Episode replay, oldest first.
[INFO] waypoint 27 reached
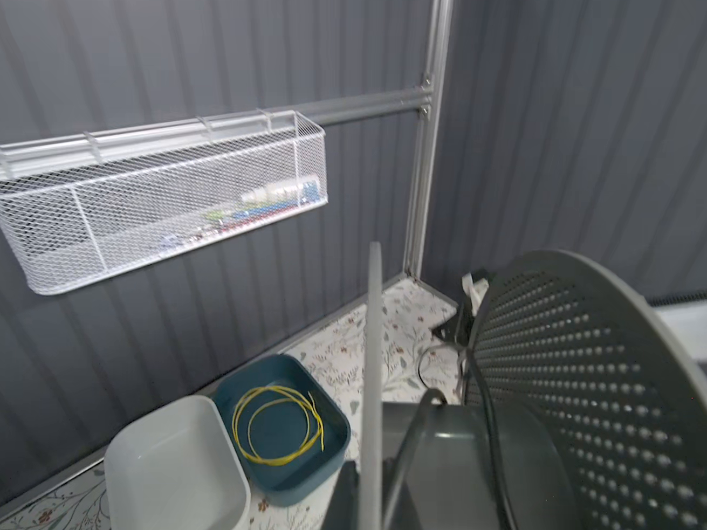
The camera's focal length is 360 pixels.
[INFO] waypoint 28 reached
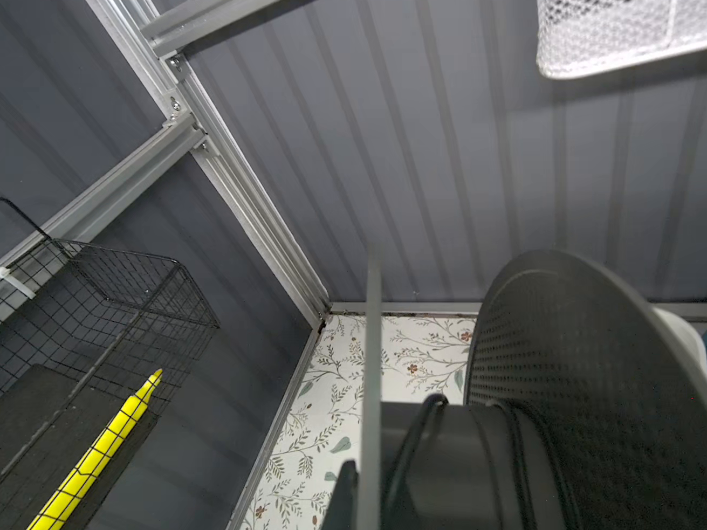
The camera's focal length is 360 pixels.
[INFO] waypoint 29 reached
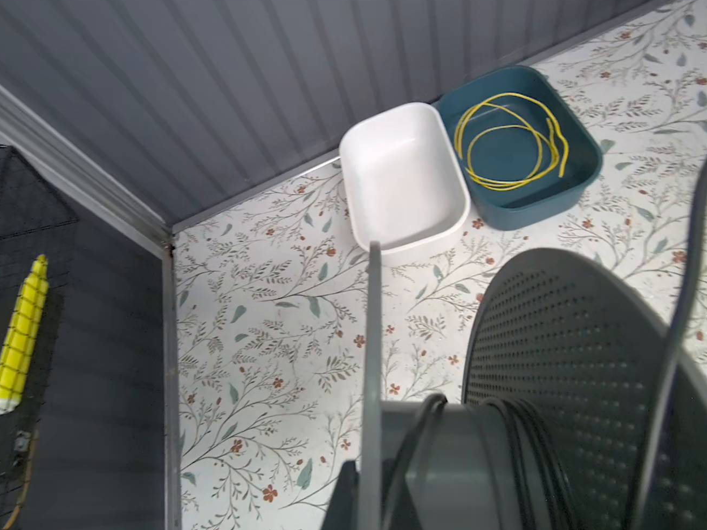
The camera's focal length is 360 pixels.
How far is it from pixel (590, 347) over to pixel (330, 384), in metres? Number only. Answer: 0.423
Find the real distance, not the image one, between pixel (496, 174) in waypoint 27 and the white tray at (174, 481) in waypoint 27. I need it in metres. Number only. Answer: 0.817
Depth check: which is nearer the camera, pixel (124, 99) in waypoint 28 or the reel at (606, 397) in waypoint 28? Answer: reel at (606, 397) in waypoint 28
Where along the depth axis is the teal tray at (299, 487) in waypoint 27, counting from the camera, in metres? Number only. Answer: 0.516
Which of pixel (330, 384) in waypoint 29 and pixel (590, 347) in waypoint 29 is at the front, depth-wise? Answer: pixel (590, 347) in waypoint 29
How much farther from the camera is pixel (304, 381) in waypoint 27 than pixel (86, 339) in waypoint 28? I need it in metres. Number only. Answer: 0.310
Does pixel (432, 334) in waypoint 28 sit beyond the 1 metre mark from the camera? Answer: no
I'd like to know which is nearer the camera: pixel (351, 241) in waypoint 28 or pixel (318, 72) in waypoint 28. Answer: pixel (318, 72) in waypoint 28
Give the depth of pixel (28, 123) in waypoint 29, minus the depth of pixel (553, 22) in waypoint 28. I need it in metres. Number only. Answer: 0.312
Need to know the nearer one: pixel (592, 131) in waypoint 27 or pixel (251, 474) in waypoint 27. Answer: pixel (251, 474) in waypoint 27
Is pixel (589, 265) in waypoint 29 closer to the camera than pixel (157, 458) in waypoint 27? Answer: yes
